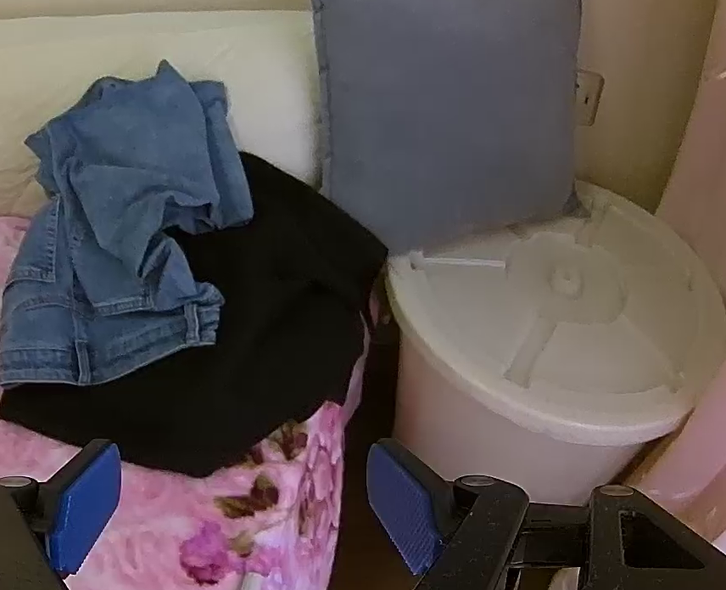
1. Could you check which is nearer to the camera, point (521, 244) or point (386, 374)?
point (521, 244)
2. Could you check which is nearer to the camera, point (179, 239) or point (503, 294)?
point (179, 239)
3. Could you check which is nearer to the camera, point (134, 295) or point (298, 184)?
point (134, 295)
4. Straight-line distance, point (503, 294) to point (298, 184) (cm)?
29.1
5. Depth of point (583, 409) from the viewer (cm)?
67.5
6. For the log: distance between point (134, 295) and point (386, 374) (cm)?
49.4
